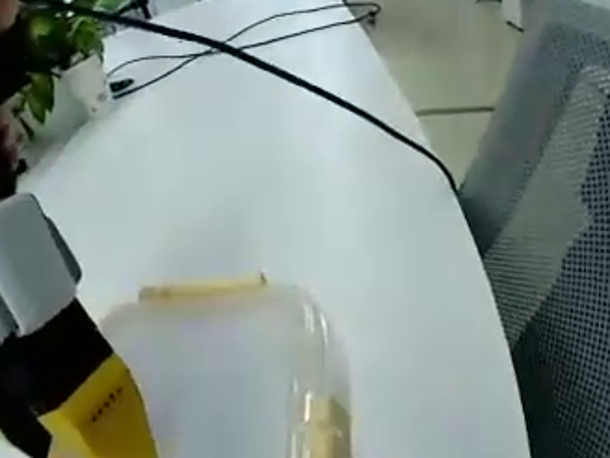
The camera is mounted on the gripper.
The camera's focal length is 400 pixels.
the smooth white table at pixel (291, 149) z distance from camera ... 14.8 in.
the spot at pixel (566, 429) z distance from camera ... 6.6 in.
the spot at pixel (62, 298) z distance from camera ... 3.2 in.
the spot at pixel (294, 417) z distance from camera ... 7.4 in.
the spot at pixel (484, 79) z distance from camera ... 86.4 in.
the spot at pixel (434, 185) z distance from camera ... 11.9 in.
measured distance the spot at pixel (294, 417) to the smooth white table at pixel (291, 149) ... 10.0 in.
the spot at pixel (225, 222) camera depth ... 12.4 in.
